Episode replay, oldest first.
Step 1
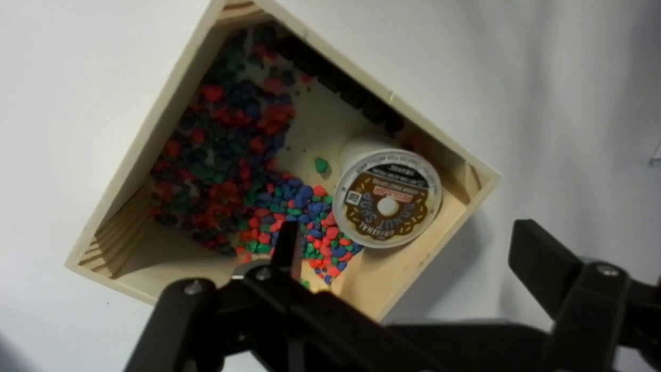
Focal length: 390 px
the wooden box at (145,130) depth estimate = 15 cm.
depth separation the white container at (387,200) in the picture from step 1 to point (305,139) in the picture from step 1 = 4 cm.
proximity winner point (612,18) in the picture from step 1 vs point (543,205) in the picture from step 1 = Point (612,18) in the picture from step 1.
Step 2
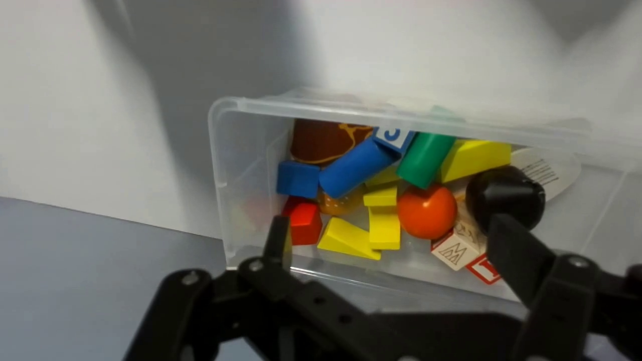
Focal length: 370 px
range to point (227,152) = 26 cm.
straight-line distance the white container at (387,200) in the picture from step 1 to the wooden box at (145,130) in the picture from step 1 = 10 cm.
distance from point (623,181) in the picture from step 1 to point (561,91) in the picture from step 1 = 8 cm.
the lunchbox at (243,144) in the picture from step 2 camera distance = 27 cm.
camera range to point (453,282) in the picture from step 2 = 40 cm.
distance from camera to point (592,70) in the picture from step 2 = 27 cm.
